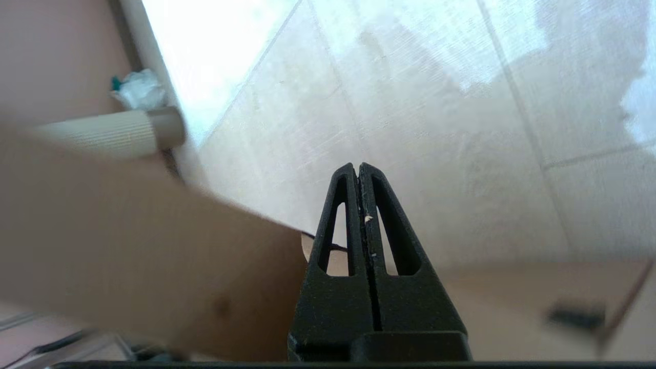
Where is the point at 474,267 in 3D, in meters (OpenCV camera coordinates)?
(0.153, 0.084, 0.347)

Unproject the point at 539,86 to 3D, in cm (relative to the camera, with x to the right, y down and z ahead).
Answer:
(15.9, -7.8, 24.7)

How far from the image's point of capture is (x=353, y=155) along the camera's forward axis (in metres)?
0.445

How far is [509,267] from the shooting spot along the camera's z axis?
0.317 m

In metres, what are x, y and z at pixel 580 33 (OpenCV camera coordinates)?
(0.169, -0.106, 0.218)

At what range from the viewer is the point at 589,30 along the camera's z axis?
0.214 metres

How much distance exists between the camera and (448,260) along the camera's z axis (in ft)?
1.232

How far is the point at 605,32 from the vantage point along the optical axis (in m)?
0.208

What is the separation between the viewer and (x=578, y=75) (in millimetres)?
226

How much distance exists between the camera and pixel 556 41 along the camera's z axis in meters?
0.230

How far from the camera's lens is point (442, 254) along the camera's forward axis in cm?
37.9

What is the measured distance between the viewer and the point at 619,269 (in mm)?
245
